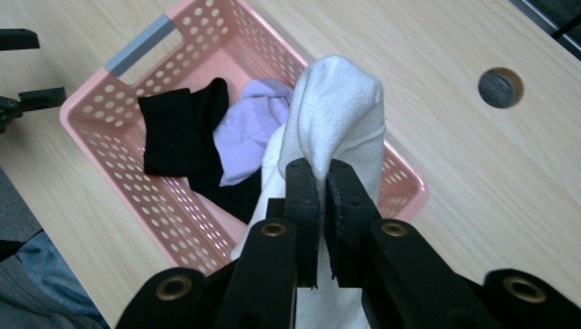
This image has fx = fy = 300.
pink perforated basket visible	yep
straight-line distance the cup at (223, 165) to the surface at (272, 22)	no cup in this image
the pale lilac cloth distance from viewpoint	333 millimetres
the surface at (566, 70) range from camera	327 millimetres
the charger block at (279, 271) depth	no charger block in view
